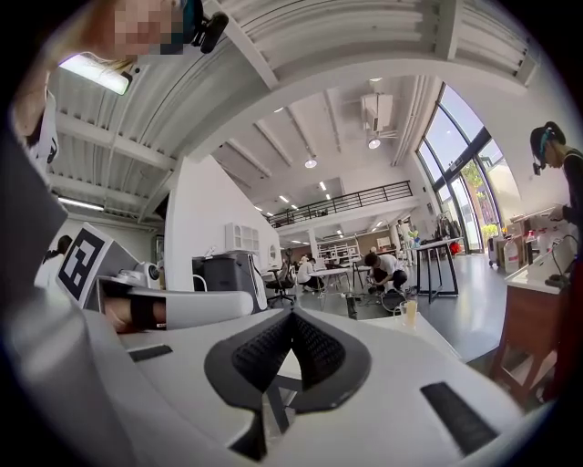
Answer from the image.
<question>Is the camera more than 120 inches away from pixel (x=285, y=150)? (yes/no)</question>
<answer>yes</answer>
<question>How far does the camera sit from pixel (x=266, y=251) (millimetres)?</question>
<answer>The range from the camera to pixel (x=266, y=251) is 4398 millimetres.</answer>
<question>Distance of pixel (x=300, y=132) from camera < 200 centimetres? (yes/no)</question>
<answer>no</answer>
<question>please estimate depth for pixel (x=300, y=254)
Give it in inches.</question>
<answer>Pixel (x=300, y=254) sits 334.5 inches from the camera.</answer>
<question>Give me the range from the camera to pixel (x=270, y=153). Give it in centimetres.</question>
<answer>Pixel (x=270, y=153) is at a depth of 613.8 centimetres.</answer>
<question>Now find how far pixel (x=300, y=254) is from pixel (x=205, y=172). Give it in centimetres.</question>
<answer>A straight line from pixel (x=205, y=172) to pixel (x=300, y=254) would be 686.6 centimetres long.</answer>
